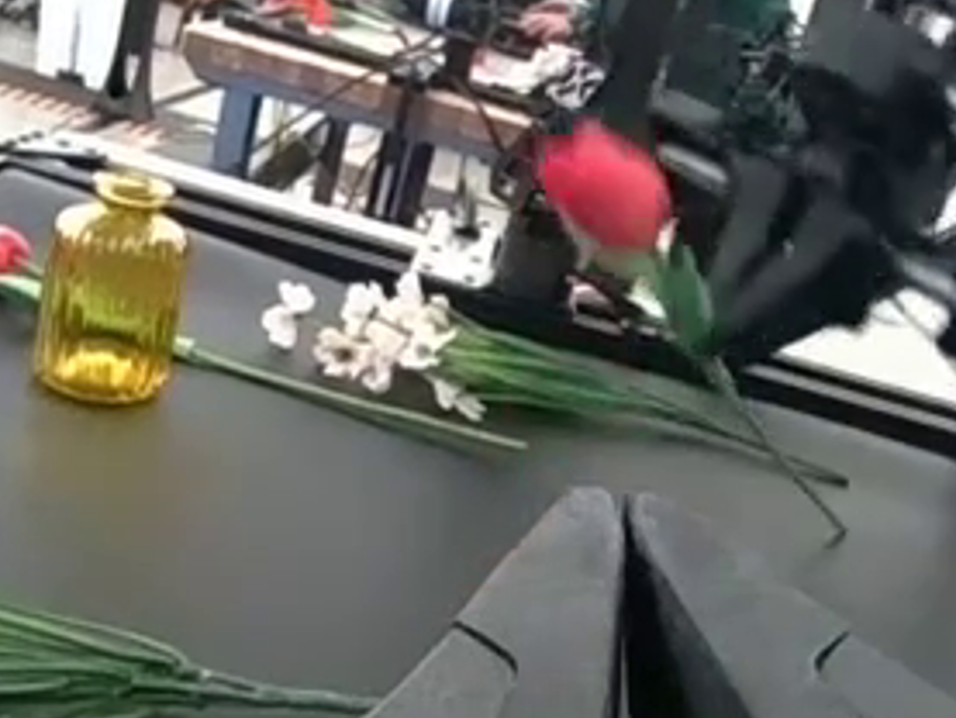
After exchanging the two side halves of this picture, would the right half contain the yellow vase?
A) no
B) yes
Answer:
B
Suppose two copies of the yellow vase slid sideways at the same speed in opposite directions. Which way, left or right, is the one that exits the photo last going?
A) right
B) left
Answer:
A
